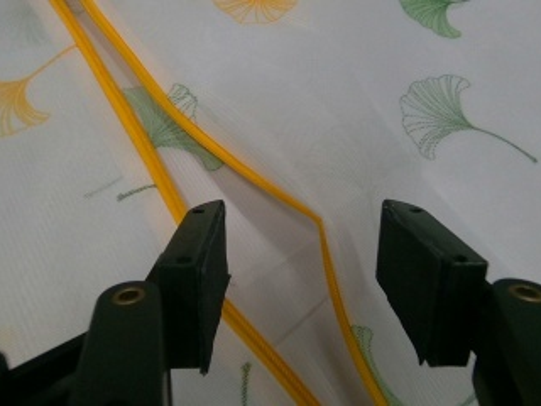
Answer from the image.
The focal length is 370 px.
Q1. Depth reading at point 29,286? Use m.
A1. 0.122 m.

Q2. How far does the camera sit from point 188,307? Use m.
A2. Point 188,307 sits about 0.071 m away.

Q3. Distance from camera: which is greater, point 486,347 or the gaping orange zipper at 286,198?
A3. It would be the gaping orange zipper at 286,198.

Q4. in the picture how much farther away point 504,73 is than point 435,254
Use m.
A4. Depth difference is 0.107 m.

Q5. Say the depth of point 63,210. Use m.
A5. Approximately 0.134 m.

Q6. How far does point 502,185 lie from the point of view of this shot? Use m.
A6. Looks like 0.150 m.

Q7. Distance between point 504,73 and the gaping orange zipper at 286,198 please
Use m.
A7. Roughly 0.132 m.

